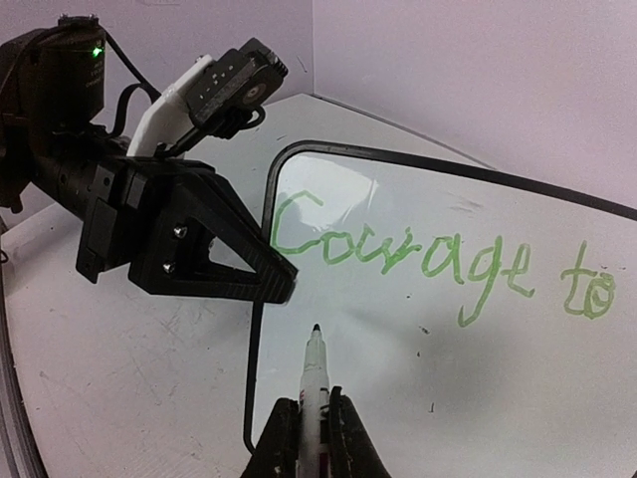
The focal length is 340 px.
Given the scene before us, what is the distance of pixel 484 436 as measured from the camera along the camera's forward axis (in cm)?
15.5

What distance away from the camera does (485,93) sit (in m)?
0.492

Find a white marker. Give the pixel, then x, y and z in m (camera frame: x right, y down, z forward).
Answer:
(315, 368), at (0.002, 0.044, 0.110)

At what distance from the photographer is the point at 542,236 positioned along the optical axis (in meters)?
0.135

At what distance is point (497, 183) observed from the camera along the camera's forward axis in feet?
0.456

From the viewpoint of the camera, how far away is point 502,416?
0.151 metres

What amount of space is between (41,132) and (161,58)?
45.4 cm

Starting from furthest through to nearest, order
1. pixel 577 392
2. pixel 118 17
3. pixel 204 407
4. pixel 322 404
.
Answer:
pixel 118 17 > pixel 204 407 > pixel 577 392 > pixel 322 404

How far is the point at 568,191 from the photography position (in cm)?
12.8

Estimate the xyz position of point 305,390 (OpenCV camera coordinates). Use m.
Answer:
(-0.002, 0.046, 0.098)

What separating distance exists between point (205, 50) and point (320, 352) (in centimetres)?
62.8

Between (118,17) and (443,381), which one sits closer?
(443,381)

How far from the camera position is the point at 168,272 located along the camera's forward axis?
17.1 cm

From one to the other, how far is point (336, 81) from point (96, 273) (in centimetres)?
71.3

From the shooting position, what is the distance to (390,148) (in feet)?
1.862

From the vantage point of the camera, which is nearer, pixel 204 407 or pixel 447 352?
pixel 447 352

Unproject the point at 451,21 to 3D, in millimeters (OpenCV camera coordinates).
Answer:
(237, -365, 463)

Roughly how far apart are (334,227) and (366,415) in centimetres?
10.7
